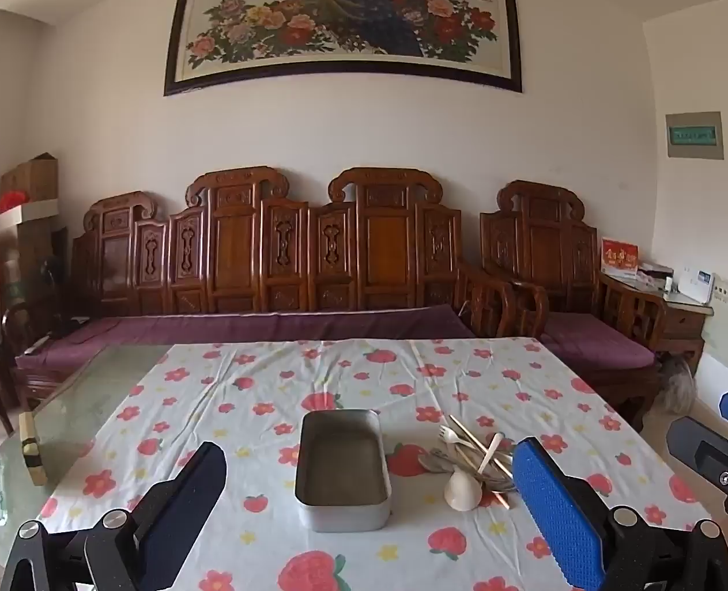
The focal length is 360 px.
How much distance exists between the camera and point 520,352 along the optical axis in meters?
0.900

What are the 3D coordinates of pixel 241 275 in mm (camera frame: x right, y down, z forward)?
(-564, -105, 1578)

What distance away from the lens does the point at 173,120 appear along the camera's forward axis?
4.849 ft

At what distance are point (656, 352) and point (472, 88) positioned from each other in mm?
1520

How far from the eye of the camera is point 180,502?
0.072 metres

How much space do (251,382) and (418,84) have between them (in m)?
1.529

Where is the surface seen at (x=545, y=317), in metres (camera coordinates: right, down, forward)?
(0.597, 0.059, 1.061)

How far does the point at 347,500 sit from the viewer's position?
1.405ft

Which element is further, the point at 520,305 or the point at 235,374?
the point at 520,305

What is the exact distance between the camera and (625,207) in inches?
64.63

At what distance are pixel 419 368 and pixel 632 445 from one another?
51.6 cm

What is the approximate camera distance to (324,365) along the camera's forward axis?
828 mm

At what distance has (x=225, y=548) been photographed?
1.092 ft

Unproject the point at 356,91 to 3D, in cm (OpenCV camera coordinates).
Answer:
(-3.8, -98.5, 150.5)

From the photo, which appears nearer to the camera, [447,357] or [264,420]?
[264,420]

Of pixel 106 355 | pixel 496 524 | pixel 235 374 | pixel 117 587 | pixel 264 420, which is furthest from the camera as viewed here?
pixel 106 355

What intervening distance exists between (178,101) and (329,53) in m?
0.790

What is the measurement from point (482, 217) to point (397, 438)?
1.323 m

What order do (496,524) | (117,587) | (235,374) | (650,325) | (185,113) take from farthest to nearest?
1. (185,113)
2. (650,325)
3. (235,374)
4. (496,524)
5. (117,587)

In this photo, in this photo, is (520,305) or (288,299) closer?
(520,305)

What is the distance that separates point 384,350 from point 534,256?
1.114 meters

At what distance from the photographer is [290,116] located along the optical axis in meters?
1.523

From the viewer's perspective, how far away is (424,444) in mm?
548
